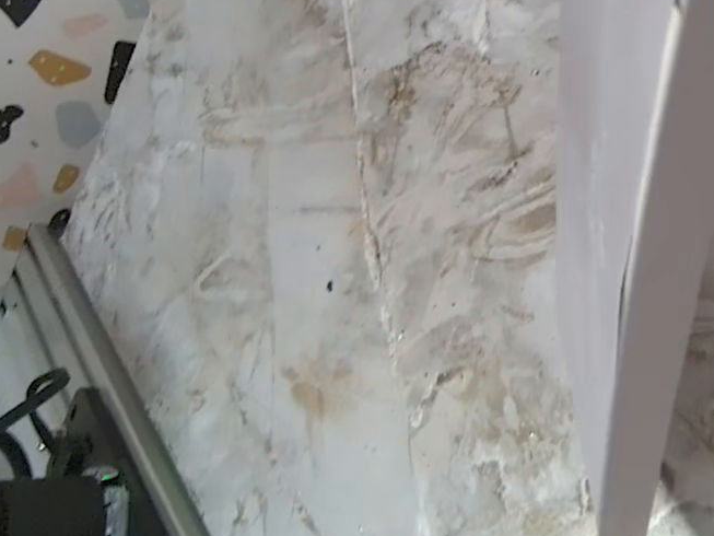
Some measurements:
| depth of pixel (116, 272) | 0.601 m |
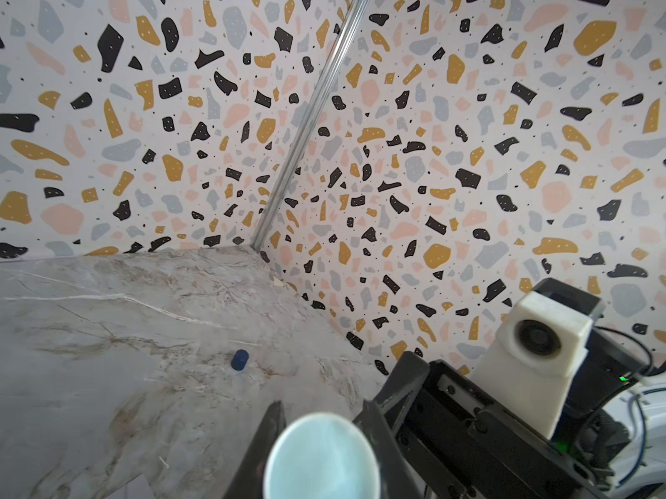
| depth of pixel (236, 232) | 0.855 m |
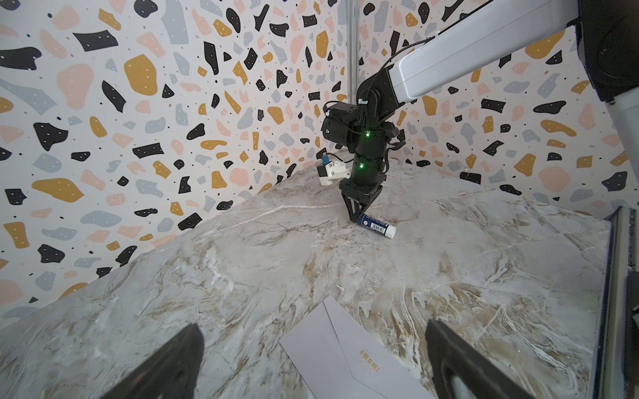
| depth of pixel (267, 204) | 0.635 m |
